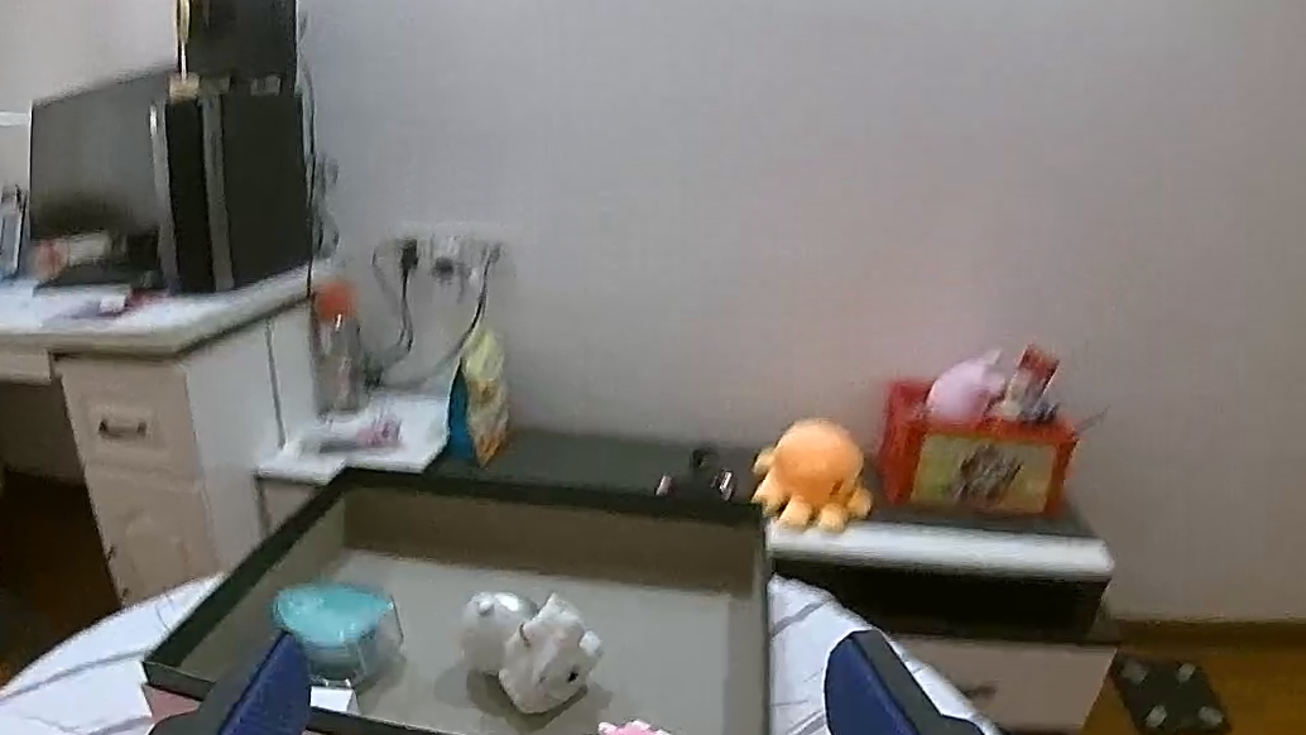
Determine the physical width of the white figurine at (539,656).
Options: 70mm | 39mm | 126mm
70mm
Do you know how wide the orange plush at (814,467) is?
Options: 170mm | 86mm | 121mm
170mm
Give the 3D distance separating the orange plush at (814,467) and the white figurine at (539,656).
Options: 904mm | 1841mm
904mm
